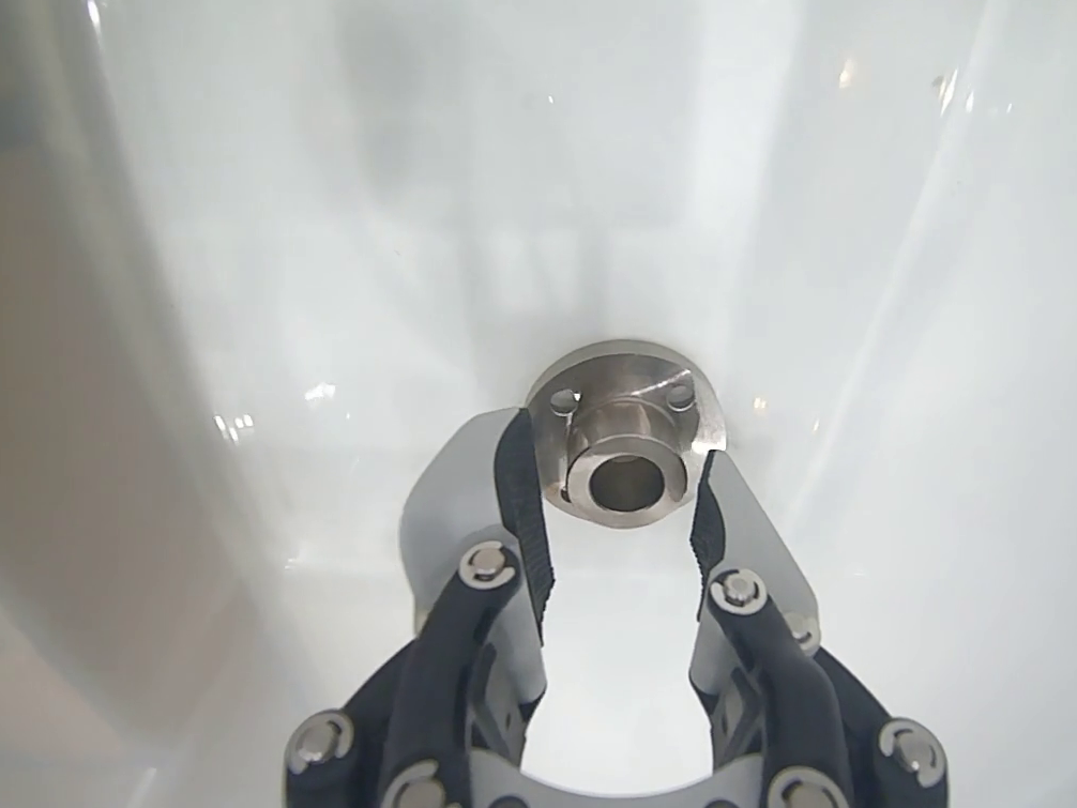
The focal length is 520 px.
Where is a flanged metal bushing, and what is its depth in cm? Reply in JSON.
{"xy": [622, 479], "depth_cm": 13.1}
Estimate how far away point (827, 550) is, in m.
0.183
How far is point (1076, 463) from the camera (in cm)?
16.6
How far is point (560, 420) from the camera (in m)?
0.129
